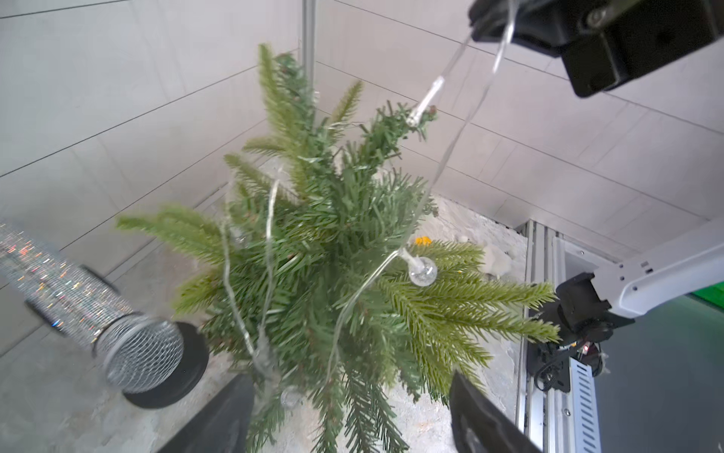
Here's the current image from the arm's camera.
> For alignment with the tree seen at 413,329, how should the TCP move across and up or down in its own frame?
Right: 1.8 inches; down: 2.1 inches.
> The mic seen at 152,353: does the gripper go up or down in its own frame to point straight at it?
Down.
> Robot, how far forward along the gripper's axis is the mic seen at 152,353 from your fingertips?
2.7 inches.
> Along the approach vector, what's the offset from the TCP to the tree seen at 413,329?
3.0 inches.
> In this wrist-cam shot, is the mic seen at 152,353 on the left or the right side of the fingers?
Left.
